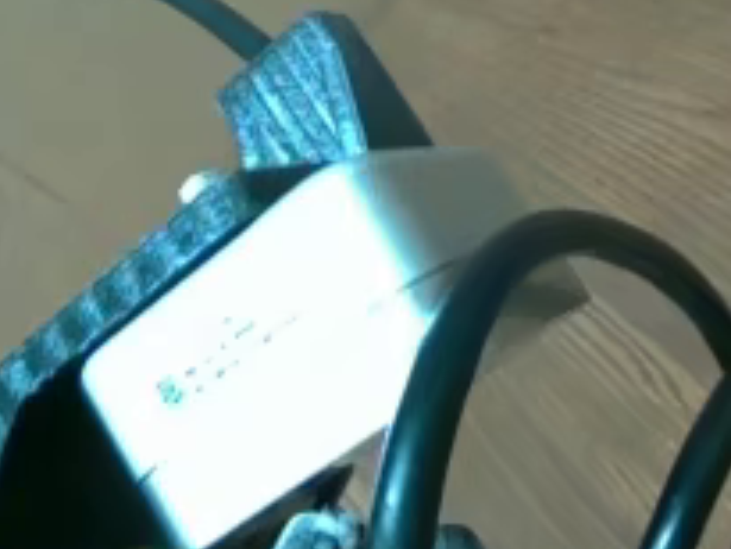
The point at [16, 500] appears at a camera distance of 13.6cm.
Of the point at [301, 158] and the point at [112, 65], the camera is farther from the point at [112, 65].
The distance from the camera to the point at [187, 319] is 12.1cm.
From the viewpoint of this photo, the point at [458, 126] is 80.2cm away.
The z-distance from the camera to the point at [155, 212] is 98.2cm.
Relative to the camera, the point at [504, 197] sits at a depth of 12.8cm.
